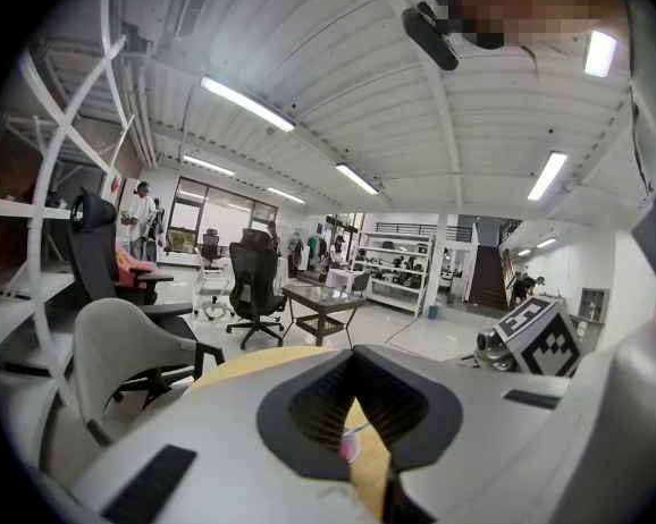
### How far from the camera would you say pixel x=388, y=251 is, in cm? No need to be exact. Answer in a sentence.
The depth of pixel x=388, y=251 is 363 cm.

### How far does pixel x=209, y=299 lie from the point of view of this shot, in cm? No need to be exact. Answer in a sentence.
The range from the camera to pixel x=209, y=299 is 203 cm.

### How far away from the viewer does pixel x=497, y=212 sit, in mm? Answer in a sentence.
Seen from the camera, pixel x=497, y=212 lies at a depth of 2470 mm.

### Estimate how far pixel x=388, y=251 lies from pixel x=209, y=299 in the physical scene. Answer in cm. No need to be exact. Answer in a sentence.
The distance separating pixel x=209, y=299 and pixel x=388, y=251 is roughly 341 cm.

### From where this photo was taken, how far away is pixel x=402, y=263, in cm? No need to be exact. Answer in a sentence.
The distance between the lens and pixel x=402, y=263 is 361 cm.

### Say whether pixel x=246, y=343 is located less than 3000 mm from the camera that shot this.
yes

